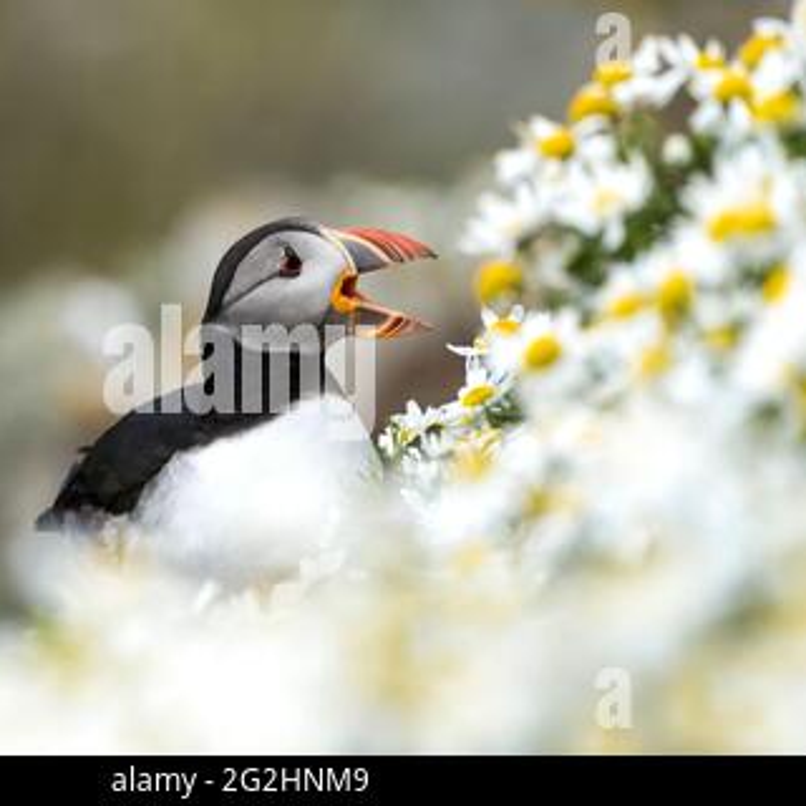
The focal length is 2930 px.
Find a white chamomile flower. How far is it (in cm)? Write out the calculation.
Position in the image: (749, 202)
Edge pixels: (703, 235), (799, 164)
Span in the image = sqrt((799 - 703)^2 + (235 - 164)^2) = 119 px
True span: about 4.1 cm
Depth = focal length * true span / span in the image = 2930 * 4.1 / 119 = 100.9 cm
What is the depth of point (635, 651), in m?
0.903
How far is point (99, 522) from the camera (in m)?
1.437
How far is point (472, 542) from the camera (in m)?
1.017
